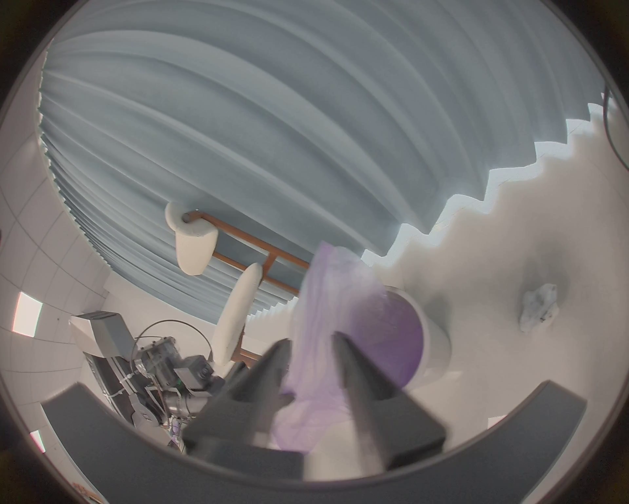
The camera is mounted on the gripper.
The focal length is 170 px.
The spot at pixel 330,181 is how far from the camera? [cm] 48.8 centimetres
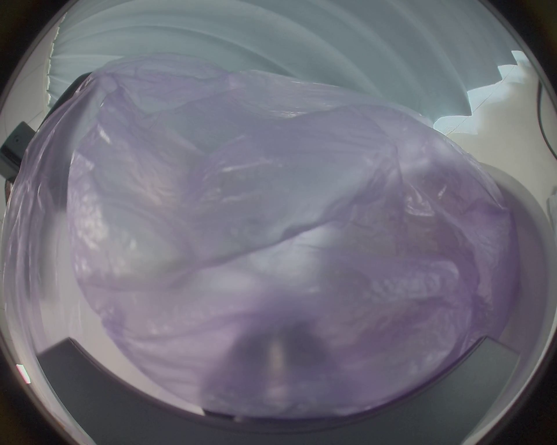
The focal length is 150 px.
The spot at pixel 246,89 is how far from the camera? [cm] 27.1 centimetres
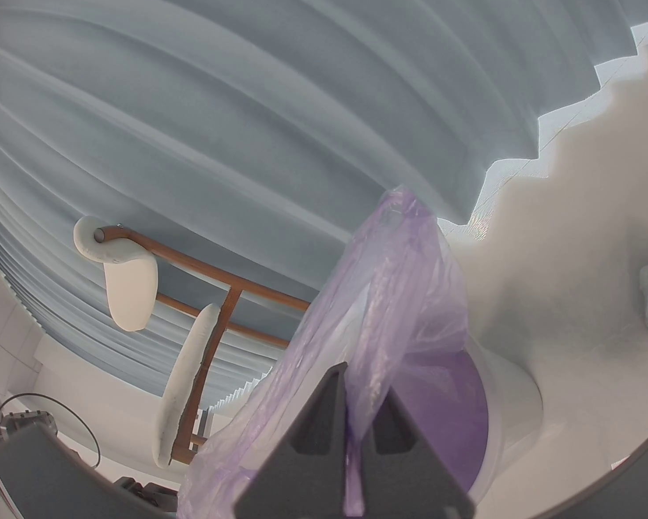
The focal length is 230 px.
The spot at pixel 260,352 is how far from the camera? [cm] 96.6 centimetres
